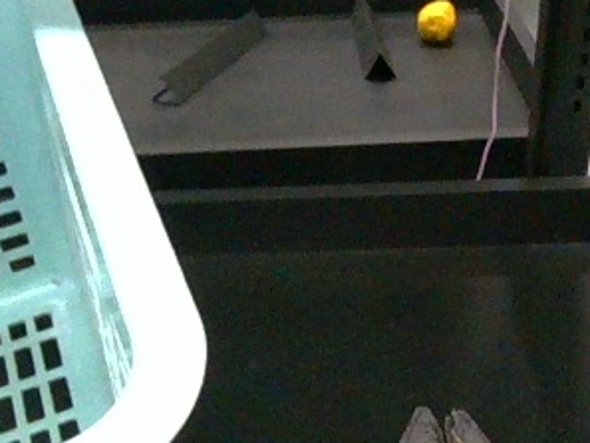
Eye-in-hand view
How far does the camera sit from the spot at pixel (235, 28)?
about 1393 mm

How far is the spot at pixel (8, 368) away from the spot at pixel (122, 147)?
about 219 mm

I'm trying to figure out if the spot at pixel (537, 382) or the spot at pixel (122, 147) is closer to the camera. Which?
the spot at pixel (122, 147)

